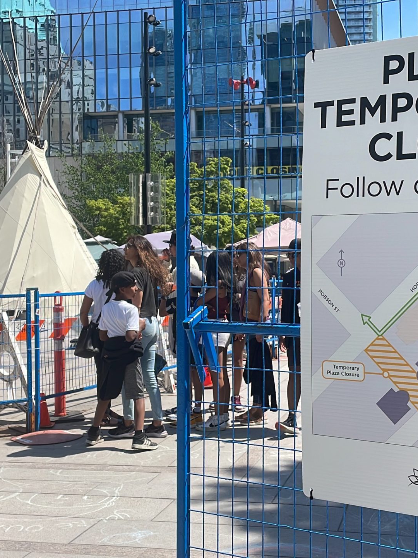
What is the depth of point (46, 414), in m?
7.871
